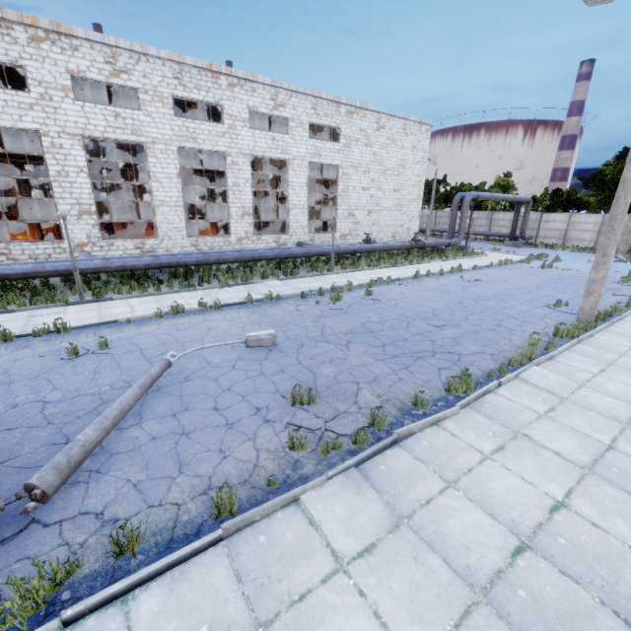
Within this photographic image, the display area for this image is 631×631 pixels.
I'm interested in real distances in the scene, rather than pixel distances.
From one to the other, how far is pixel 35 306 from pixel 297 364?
34.4 feet

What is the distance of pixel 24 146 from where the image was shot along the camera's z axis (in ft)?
90.0

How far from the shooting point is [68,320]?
10523 mm

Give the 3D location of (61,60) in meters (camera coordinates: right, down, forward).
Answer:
(-11.82, -11.86, 14.69)

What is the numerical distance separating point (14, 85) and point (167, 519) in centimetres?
3222

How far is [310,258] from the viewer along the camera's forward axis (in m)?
22.1

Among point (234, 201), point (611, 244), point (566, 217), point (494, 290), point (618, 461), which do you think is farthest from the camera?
point (566, 217)

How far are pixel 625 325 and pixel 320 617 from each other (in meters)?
13.9

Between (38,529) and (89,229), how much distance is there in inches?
688

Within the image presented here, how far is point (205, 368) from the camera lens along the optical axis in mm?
7660

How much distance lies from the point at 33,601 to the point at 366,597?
330 cm

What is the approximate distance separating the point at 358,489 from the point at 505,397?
4.21 m

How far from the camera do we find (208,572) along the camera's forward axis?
134 inches

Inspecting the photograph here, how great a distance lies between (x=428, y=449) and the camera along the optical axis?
522cm

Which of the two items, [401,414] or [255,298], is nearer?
[401,414]

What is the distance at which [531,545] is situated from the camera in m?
3.74

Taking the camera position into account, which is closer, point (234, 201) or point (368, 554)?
point (368, 554)

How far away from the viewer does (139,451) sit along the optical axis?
199 inches

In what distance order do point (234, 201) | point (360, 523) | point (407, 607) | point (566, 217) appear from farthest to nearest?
point (566, 217) → point (234, 201) → point (360, 523) → point (407, 607)

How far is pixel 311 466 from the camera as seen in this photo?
4.82m

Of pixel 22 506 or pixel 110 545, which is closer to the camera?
pixel 110 545

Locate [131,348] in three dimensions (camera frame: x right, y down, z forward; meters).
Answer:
(-5.02, 0.90, 8.62)

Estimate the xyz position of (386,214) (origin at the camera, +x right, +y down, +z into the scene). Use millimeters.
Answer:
(6524, -9224, 28797)
